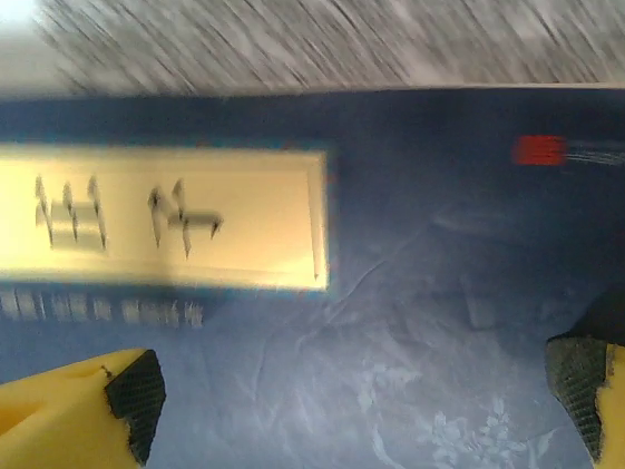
1. Give the lateral move that would center the gripper on the yellow label seen at <167, 218>. In mm, please.
48 mm left
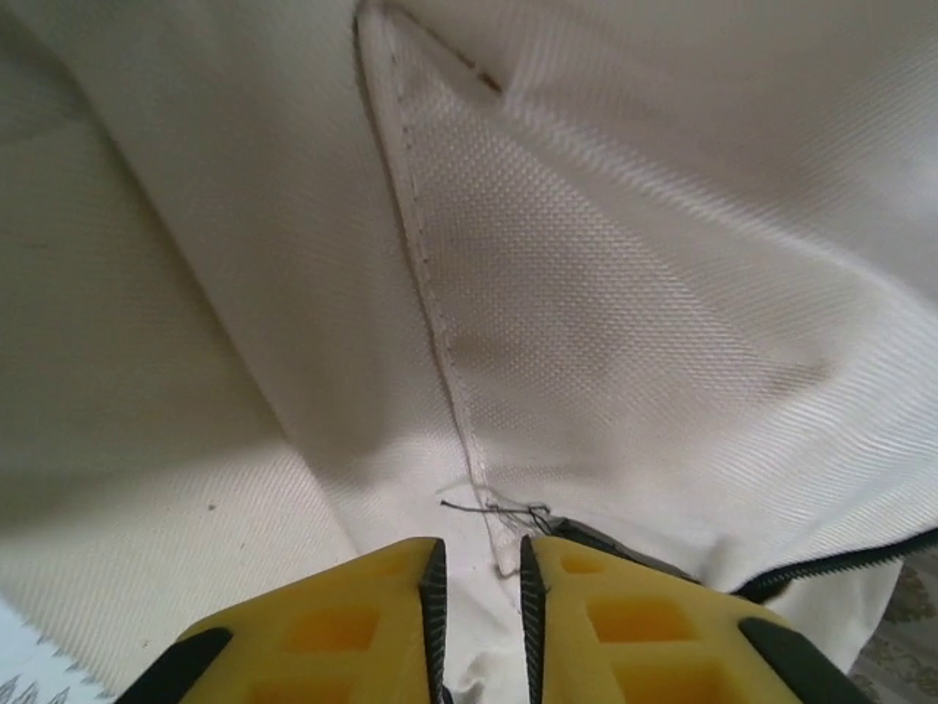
2. Give the lateral move that would center the gripper on the dark zipper seen at <836, 565>. In mm, please.
89 mm right
